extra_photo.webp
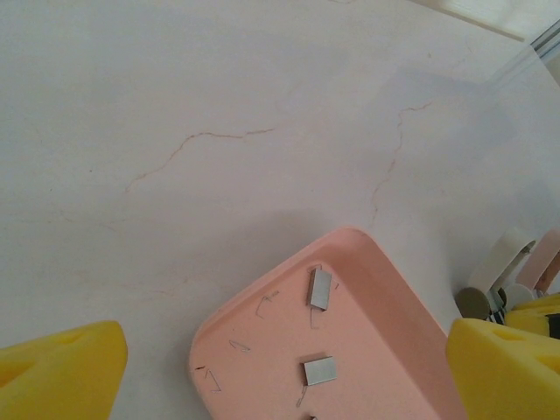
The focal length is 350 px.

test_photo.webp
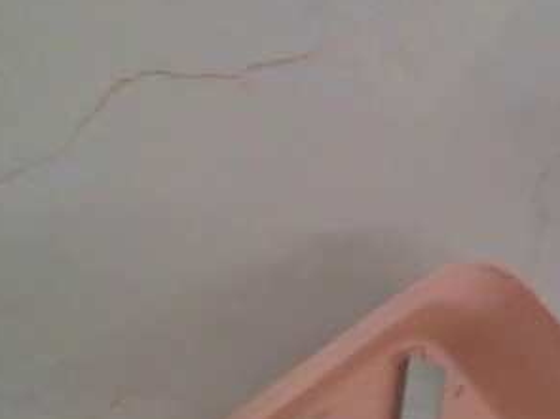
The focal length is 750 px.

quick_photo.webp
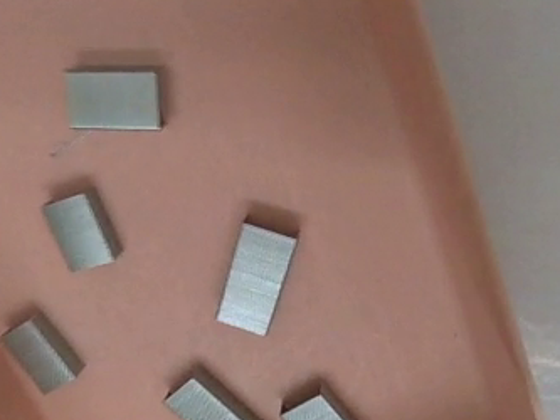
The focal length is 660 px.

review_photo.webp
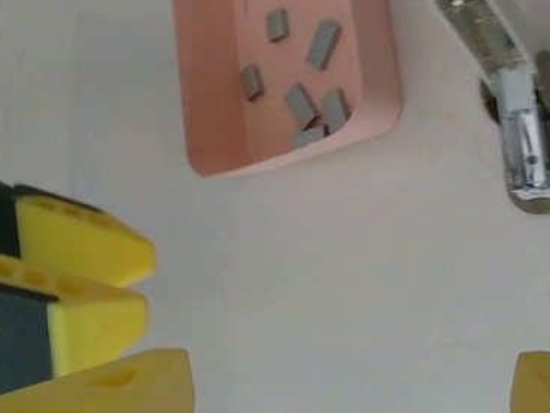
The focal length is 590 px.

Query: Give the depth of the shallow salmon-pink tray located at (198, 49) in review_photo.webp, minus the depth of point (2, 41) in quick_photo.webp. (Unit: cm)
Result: 22.0 cm
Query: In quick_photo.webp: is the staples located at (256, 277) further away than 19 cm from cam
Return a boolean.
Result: false
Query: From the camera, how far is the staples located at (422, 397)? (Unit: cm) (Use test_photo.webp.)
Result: about 21.7 cm
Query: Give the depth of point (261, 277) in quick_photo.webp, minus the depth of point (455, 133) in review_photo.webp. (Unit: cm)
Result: -11.7 cm
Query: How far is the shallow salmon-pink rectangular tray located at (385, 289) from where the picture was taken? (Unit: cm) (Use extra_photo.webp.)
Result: about 21.8 cm
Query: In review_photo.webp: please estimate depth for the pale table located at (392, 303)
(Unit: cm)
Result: about 29.4 cm
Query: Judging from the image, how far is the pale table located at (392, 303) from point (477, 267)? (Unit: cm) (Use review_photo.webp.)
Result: about 5.1 cm
